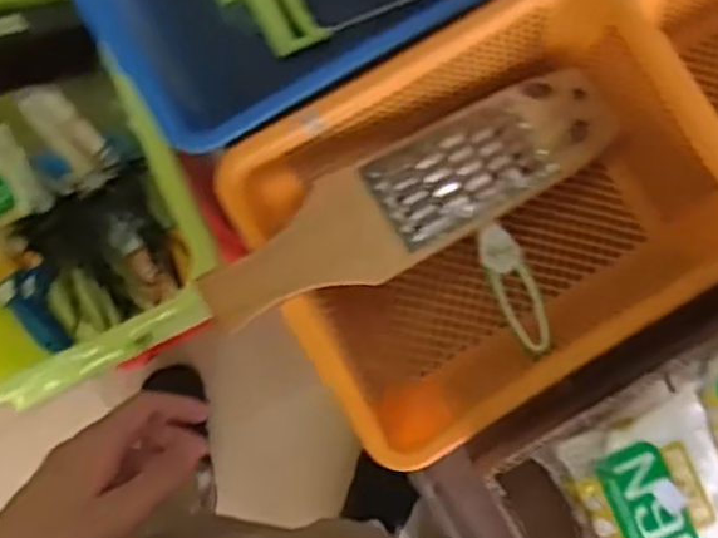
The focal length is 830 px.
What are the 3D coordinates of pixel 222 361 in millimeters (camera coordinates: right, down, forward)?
(-243, 169, 1555)

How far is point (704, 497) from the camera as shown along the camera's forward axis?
0.591 meters

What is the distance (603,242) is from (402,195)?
0.735ft

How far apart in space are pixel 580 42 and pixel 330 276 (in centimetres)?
29.6

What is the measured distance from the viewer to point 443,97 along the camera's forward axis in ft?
2.326

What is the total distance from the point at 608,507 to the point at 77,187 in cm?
85.3

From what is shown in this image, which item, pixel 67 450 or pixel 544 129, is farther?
pixel 544 129

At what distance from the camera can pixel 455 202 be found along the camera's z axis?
675 mm

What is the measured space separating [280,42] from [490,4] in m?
0.209

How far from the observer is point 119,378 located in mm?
1528

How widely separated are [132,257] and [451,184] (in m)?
0.641

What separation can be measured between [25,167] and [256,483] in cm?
70.7

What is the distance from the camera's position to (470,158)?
26.74 inches

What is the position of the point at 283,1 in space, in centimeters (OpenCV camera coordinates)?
(-6.9, -25.0, 78.6)

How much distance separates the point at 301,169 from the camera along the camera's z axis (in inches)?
28.06

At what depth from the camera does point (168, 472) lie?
515 millimetres

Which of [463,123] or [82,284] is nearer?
[463,123]

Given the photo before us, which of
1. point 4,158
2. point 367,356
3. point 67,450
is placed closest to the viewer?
point 67,450

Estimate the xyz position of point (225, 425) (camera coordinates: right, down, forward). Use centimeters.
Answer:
(-24.0, 28.7, 156.6)

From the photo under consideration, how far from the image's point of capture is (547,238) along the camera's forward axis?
2.585ft

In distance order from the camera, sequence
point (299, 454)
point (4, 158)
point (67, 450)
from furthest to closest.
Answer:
point (299, 454)
point (4, 158)
point (67, 450)

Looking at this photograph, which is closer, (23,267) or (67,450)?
(67,450)

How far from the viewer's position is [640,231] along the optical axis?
29.98 inches
